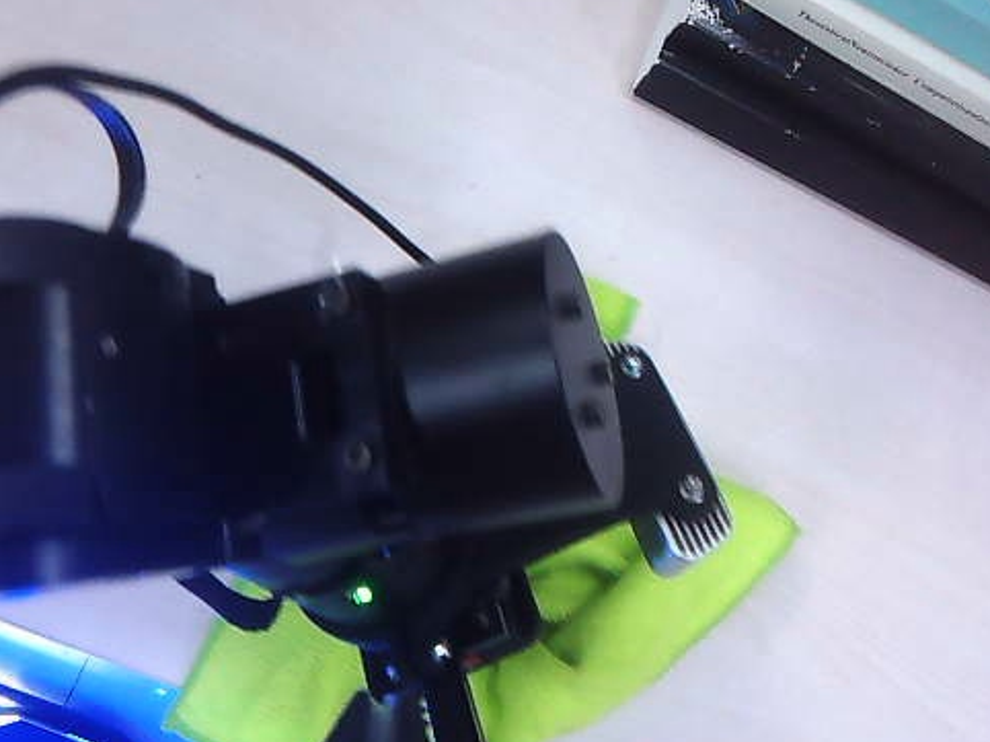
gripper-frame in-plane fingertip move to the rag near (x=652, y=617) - 7.4 cm to the right and 18.7 cm down.
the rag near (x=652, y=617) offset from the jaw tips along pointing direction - 18.2 cm.
